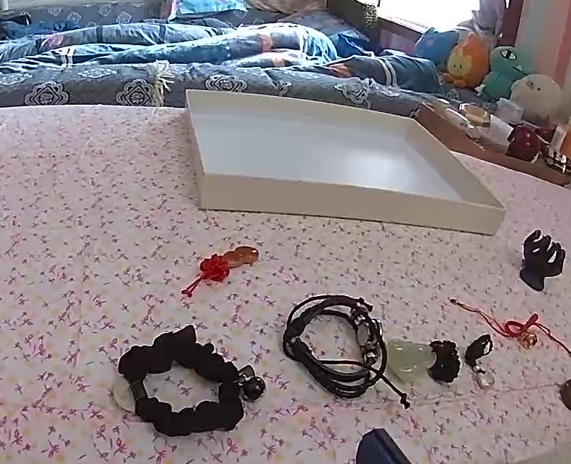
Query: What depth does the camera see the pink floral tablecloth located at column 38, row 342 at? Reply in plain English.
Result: In camera coordinates, the pink floral tablecloth located at column 38, row 342 has a depth of 22.4 cm.
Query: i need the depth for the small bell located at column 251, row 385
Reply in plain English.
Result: The depth of the small bell located at column 251, row 385 is 22.5 cm.
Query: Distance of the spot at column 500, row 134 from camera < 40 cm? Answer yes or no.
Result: no
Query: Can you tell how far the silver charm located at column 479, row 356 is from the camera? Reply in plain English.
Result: From the viewpoint of this photo, the silver charm located at column 479, row 356 is 29.6 cm away.
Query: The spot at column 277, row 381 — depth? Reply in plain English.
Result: In camera coordinates, the spot at column 277, row 381 has a depth of 24.4 cm.
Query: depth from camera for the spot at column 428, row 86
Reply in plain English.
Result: Looking through the camera, the spot at column 428, row 86 is about 122.6 cm away.
